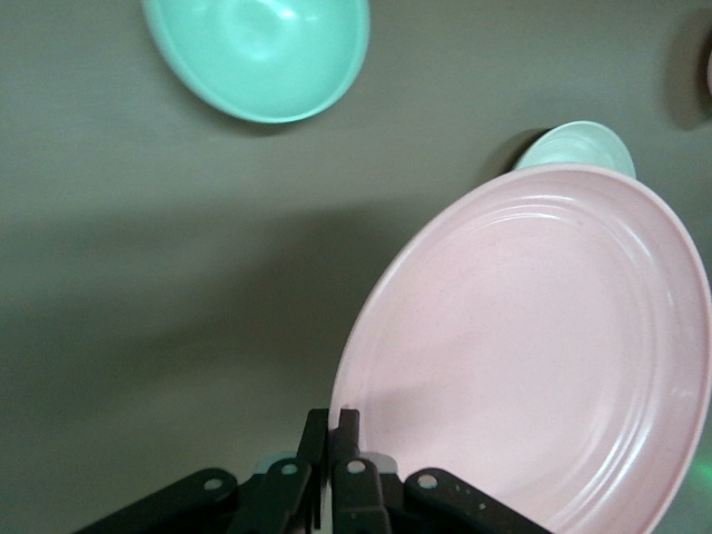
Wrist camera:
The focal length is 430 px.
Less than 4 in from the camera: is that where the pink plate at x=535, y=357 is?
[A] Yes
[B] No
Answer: B
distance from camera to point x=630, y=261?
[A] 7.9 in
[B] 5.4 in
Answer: A
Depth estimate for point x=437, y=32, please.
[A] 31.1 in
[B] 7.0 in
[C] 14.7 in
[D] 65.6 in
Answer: C
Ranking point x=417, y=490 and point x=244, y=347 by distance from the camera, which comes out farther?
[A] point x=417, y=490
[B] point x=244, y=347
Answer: B
